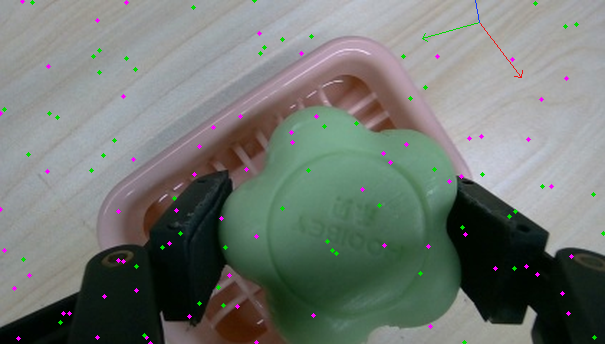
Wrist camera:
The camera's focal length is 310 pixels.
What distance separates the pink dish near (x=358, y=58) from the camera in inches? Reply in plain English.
I'd estimate 4.5 in.
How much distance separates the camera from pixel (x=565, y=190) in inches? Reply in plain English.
Its depth is about 6.2 in.
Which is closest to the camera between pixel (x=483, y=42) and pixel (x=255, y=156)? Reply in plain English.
The nearer one is pixel (x=255, y=156).
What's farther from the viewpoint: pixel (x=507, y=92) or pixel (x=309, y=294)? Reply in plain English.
That's pixel (x=507, y=92).
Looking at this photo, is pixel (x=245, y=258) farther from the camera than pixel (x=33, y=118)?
No
